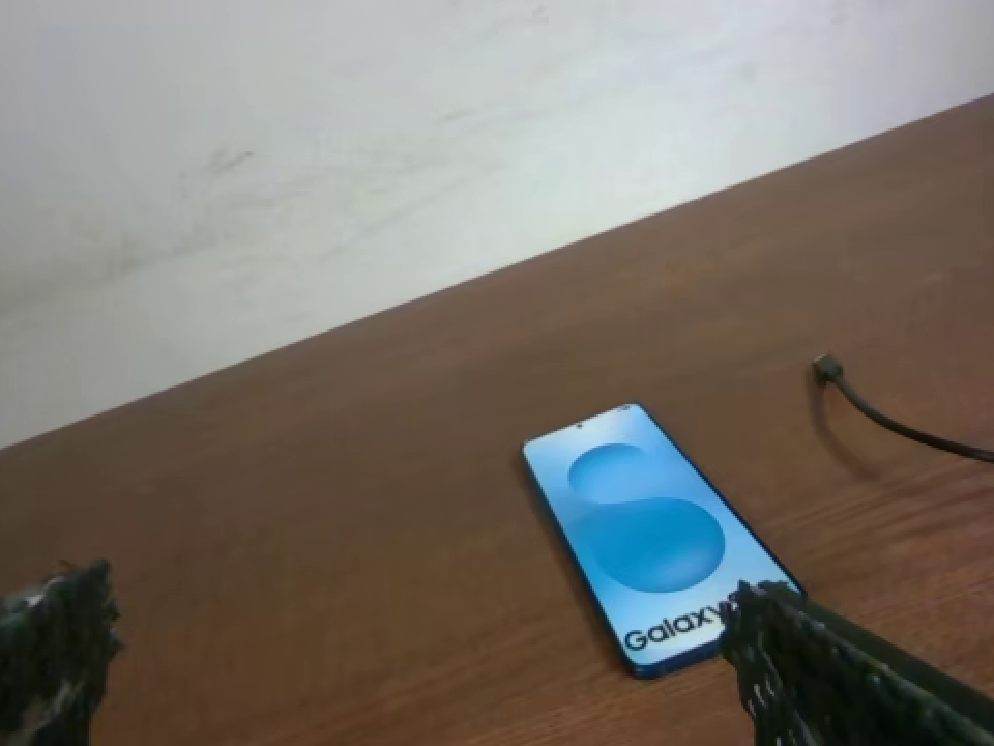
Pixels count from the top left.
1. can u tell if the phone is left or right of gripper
right
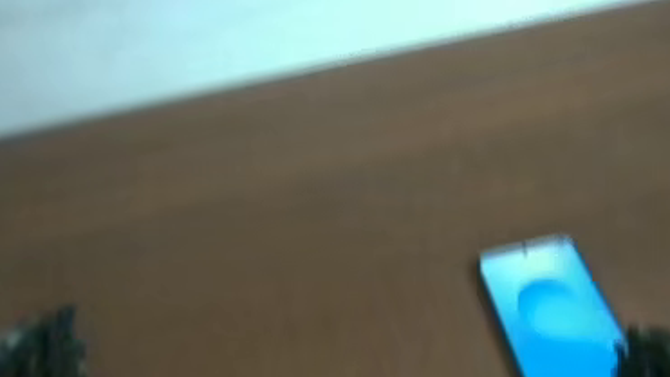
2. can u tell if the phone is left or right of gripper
right
